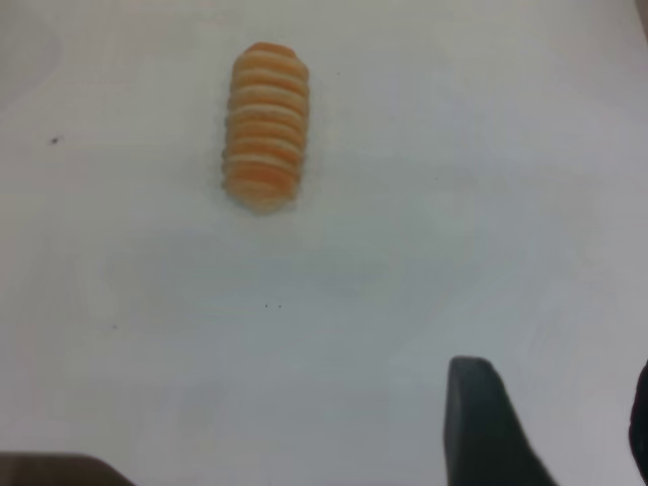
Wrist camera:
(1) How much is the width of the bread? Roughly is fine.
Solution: around 63 mm
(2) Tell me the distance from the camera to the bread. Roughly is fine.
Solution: around 466 mm
